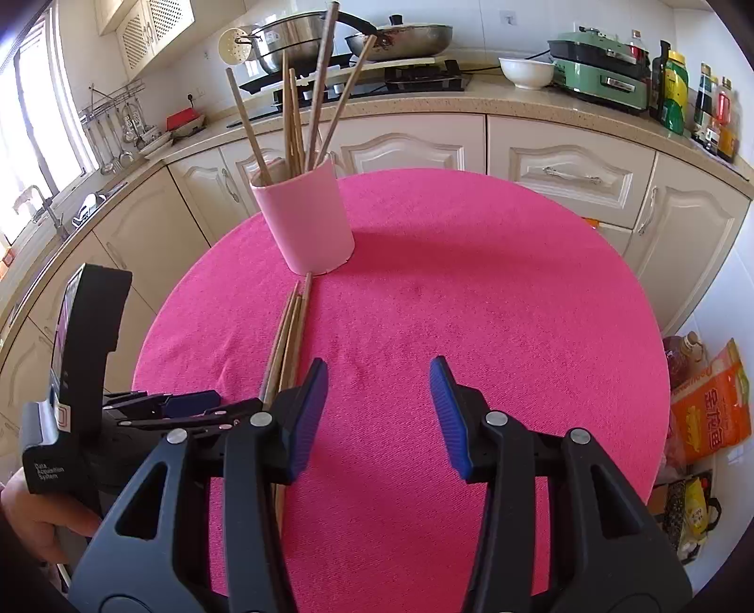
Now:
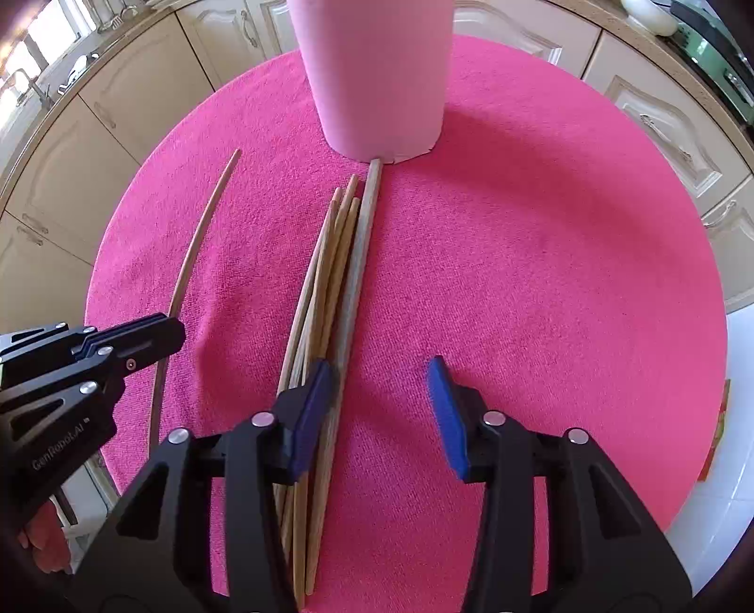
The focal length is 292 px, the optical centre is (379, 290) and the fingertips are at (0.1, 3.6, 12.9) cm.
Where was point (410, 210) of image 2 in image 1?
[335, 295]
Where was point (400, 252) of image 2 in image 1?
[330, 317]
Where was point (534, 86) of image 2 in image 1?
[422, 194]
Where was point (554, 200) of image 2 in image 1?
[428, 264]
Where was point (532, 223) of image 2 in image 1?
[410, 282]
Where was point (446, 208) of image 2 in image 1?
[356, 289]
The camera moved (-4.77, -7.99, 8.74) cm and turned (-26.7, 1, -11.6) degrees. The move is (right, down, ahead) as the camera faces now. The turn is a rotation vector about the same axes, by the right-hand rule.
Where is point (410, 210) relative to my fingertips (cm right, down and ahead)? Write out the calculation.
Same point in image 1: (335, 295)
Lens distortion: small
Without the rotation = (335, 295) rotated by (26.7, -1, 11.6) degrees = (339, 139)
Disparity in x = 339 - 410 = -71 px
Pixels from centre = 339 - 379 = -40 px
Depth = (focal length × move right - pixels from centre × move ahead) / disparity = (292 × (-4.77) - (-40) × 8.74) / (-71) = (-1392.84 - (-349.6)) / (-71) = -1043.24 / (-71) = 14.7 cm
Right of the camera = (x - centre x) × depth / focal length = (410 - 379) × 14.7 / 292 = 1.6 cm
Down from the camera = (y - centre y) × depth / focal length = (210 - 290) × 14.7 / 292 = -4.0 cm
Offset = (right, down, depth) - fingertips = (1.6, -4.0, 14.7) - (0.1, 3.6, 12.9) = (1.5, -7.6, 1.8) cm
Between the fingers? no
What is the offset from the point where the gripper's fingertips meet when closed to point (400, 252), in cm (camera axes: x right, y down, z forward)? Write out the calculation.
Same point in image 1: (330, 317)
Lens distortion: small
Without the rotation = (330, 317) rotated by (26.7, -1, 11.6) degrees = (331, 164)
Disparity in y = 164 - 252 = -88 px
Pixels from centre = 164 - 290 = -126 px
Depth = (focal length × move down - pixels from centre × move ahead) / disparity = (292 × (-7.99) - (-126) × 8.74) / (-88) = (-2333.08 - (-1101.24)) / (-88) = -1231.84 / (-88) = 14.0 cm
Right of the camera = (x - centre x) × depth / focal length = (400 - 379) × 14.0 / 292 = 1.0 cm
Down from the camera = (y - centre y) × depth / focal length = (252 - 290) × 14.0 / 292 = -1.8 cm
Offset = (right, down, depth) - fingertips = (1.0, -1.8, 14.0) - (0.1, 3.6, 12.9) = (0.9, -5.4, 1.1) cm
Between the fingers? no
